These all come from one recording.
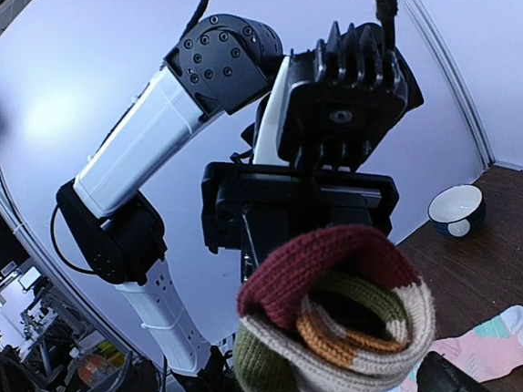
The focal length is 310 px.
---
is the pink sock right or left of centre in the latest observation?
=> Right
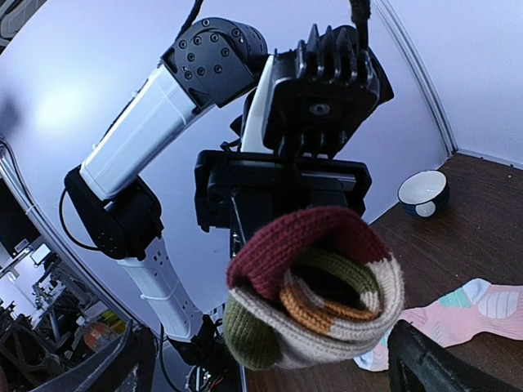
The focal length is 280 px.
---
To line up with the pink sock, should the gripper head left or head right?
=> Right
